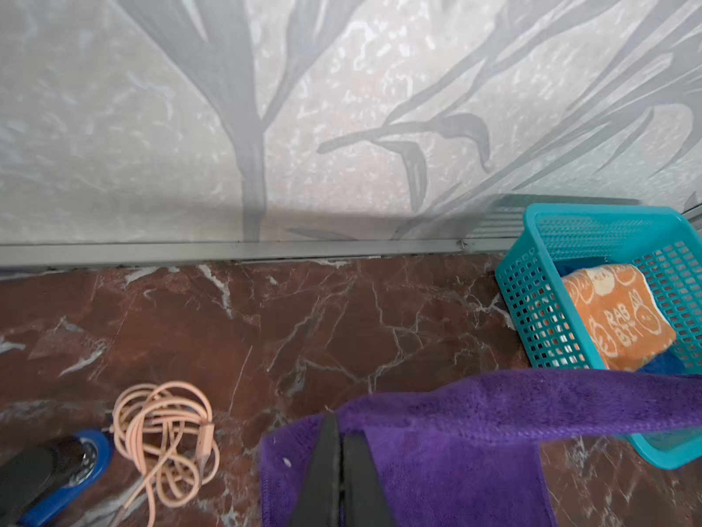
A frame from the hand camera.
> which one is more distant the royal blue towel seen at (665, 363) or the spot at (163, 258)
the royal blue towel seen at (665, 363)
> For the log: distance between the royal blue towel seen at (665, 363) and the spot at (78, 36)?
about 73.4 cm
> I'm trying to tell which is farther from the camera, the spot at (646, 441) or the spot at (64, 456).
the spot at (646, 441)
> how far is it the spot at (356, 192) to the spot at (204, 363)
about 22.7 cm
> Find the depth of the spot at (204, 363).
about 27.8 cm
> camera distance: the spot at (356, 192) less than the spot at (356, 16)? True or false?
false
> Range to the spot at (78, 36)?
about 16.3 cm
